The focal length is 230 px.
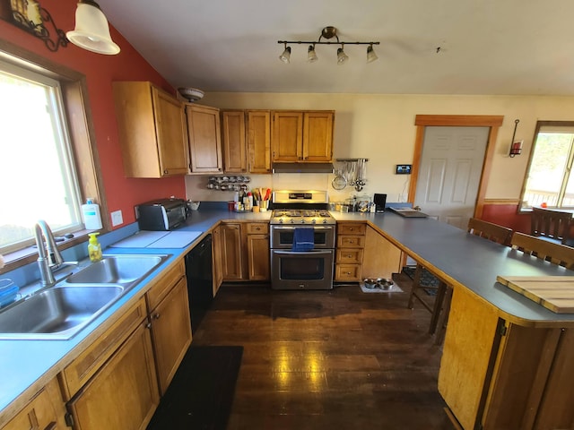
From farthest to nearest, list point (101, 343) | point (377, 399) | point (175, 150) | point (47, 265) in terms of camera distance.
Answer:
point (175, 150) → point (377, 399) → point (47, 265) → point (101, 343)

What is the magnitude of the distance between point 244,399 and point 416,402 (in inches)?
45.1

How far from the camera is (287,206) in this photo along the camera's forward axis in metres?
3.35

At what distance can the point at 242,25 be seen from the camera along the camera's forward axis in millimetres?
1787

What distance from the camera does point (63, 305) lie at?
1242mm

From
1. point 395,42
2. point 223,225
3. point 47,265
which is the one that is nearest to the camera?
point 47,265

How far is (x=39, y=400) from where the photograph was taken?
0.70 m

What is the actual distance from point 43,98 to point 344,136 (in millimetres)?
2966

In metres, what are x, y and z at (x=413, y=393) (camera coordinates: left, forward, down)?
(-0.87, 1.60, 1.23)

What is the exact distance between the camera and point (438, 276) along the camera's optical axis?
144cm

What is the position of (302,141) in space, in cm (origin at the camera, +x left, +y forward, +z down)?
(-20, 295, -94)

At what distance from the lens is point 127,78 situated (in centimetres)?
205

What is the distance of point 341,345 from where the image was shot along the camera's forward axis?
2014 millimetres

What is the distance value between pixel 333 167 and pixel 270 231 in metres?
1.26

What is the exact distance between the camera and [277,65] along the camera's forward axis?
7.89 ft

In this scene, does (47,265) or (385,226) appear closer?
(47,265)

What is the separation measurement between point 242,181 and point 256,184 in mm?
208

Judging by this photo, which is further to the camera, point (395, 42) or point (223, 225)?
point (223, 225)

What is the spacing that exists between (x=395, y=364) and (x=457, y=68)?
9.58 feet

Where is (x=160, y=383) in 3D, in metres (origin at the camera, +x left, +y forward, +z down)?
(0.78, 1.44, 1.05)

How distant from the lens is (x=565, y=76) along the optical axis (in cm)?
258

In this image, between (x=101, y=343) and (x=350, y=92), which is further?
(x=350, y=92)

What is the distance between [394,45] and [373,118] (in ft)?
3.92
